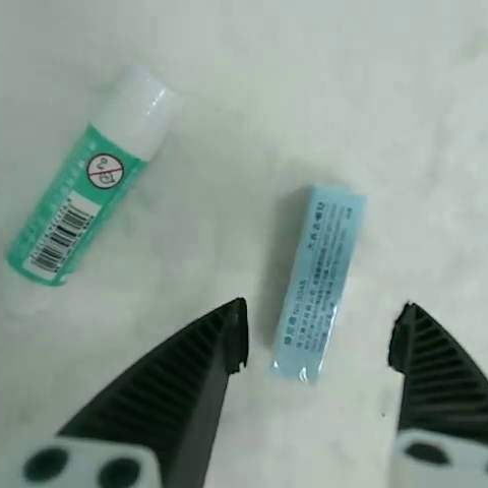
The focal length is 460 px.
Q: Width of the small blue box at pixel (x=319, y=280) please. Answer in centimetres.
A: Probably around 1.6 centimetres.
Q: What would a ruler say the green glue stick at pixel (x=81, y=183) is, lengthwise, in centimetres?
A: Maybe 6.8 centimetres.
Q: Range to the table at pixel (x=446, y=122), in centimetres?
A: It's about 13.9 centimetres away.
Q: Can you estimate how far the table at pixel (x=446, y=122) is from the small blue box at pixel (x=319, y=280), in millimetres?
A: Roughly 61 millimetres in a straight line.
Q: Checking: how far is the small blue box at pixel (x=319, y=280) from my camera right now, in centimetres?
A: Its depth is about 13.5 centimetres.
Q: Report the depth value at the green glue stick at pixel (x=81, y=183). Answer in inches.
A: 5.0 inches from the camera.
